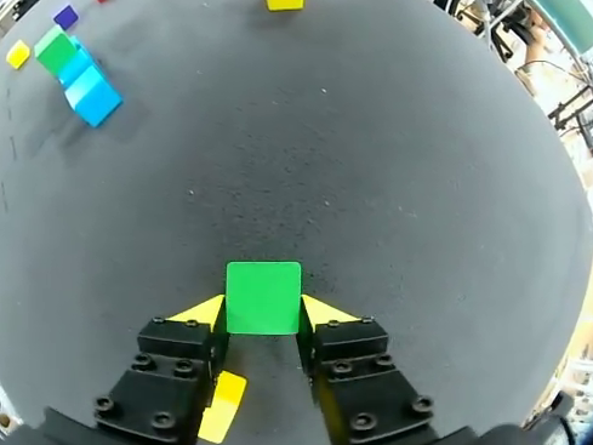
Query: The green cube at (263, 297) width?
Result: 29 mm
Query: Guess how far the blue cubes at (90, 92) is from the lens.
Result: 134 mm
Query: need distance the blue cubes at (90, 92) to the green cube at (263, 297)
Result: 167 mm
